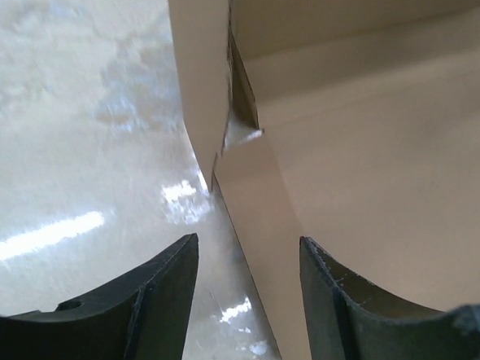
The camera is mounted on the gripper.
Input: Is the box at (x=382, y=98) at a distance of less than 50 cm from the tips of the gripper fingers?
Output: Yes
